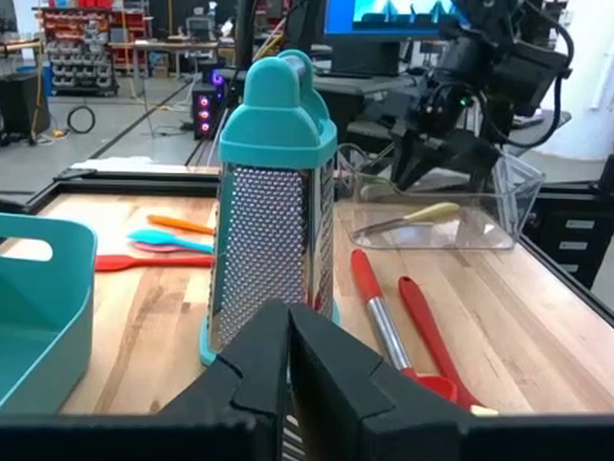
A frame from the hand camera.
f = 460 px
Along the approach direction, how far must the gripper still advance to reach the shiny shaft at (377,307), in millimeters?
Around 313 mm to go.

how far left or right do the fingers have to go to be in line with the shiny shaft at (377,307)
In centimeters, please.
Roughly 12.2 cm to the right for the shiny shaft at (377,307).

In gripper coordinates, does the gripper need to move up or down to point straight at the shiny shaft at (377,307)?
In gripper coordinates, pointing straight at the shiny shaft at (377,307) requires the gripper to move down.

